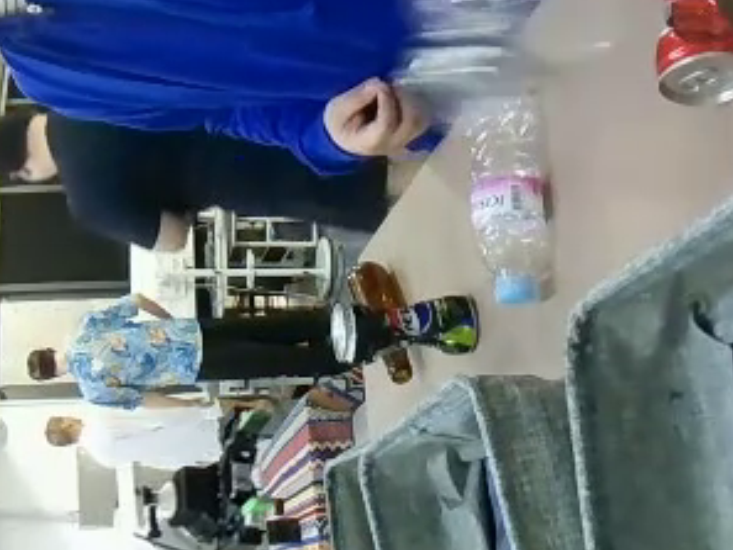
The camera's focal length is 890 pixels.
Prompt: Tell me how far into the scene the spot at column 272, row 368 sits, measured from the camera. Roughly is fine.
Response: 4.2 m

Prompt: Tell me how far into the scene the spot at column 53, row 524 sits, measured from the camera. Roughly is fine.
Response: 5.2 m

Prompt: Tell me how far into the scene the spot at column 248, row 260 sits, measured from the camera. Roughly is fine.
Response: 5.0 m

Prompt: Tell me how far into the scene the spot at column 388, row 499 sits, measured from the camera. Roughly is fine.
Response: 0.8 m

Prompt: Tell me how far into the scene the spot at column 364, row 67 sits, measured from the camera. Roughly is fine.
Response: 0.9 m

